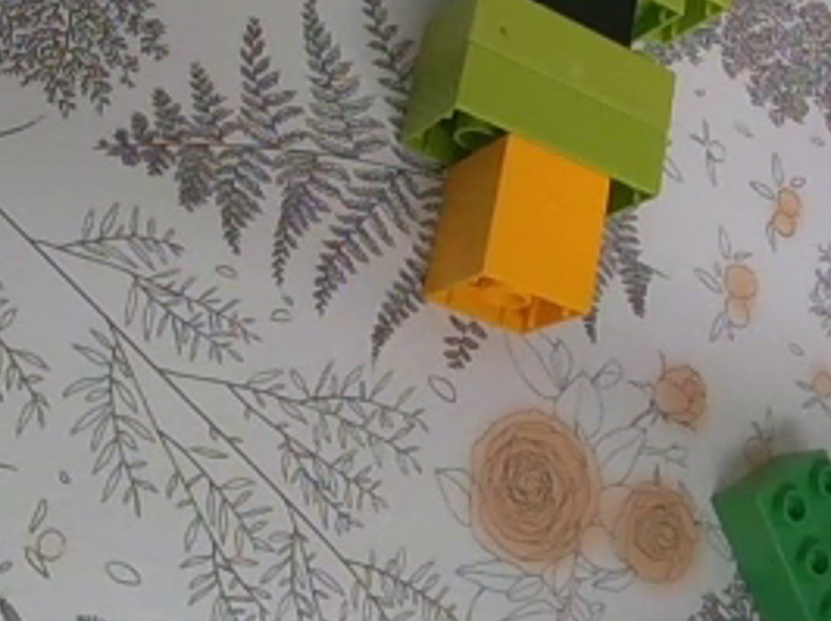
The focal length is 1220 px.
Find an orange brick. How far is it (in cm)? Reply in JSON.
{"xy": [517, 244], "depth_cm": 29.7}
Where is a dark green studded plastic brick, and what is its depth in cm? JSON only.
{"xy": [816, 581], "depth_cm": 33.3}
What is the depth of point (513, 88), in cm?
30.7
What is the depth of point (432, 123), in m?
0.307
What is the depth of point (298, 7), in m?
0.318
